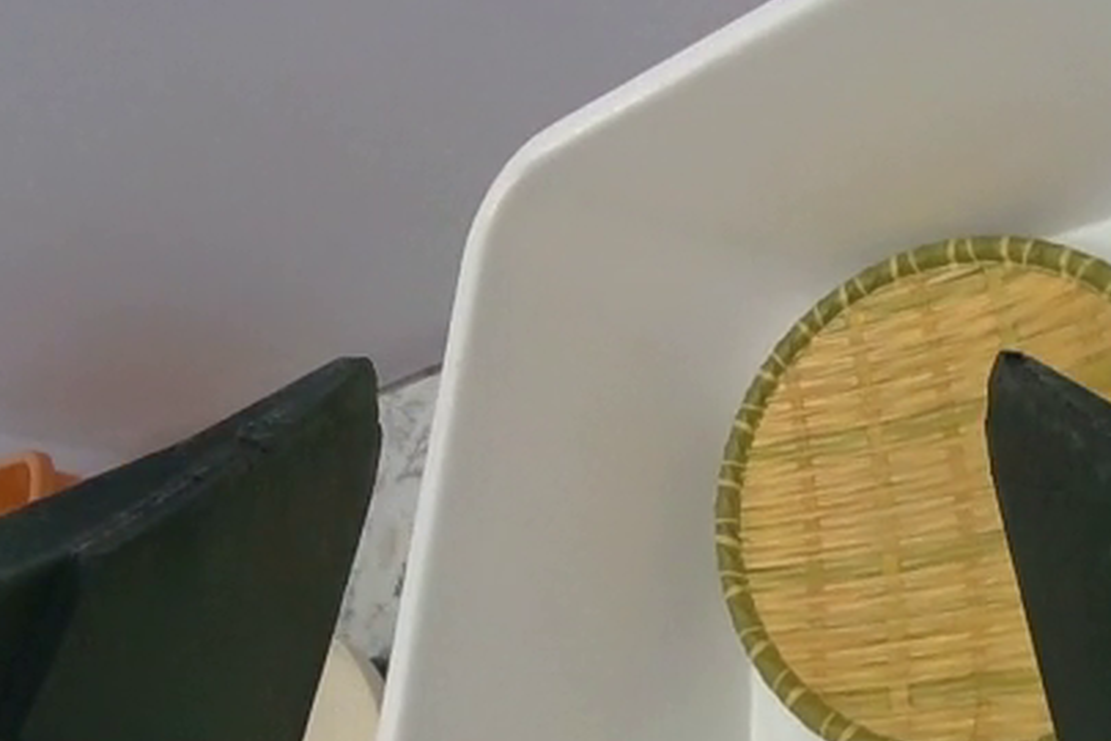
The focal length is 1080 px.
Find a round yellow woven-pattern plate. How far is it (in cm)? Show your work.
Position in the image: (870, 591)
Endpoints: (815, 730), (1090, 255)
Apparent size = √((1090 − 815)² + (730 − 255)²) = 549 px
Physical size ≈ 17.8 cm
Depth = focal length × physical size ÷ apparent size = 1080 × 17.8 ÷ 549 = 35.0 cm
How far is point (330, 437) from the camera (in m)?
0.128
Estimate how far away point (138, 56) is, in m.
0.447
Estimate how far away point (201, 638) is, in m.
0.096
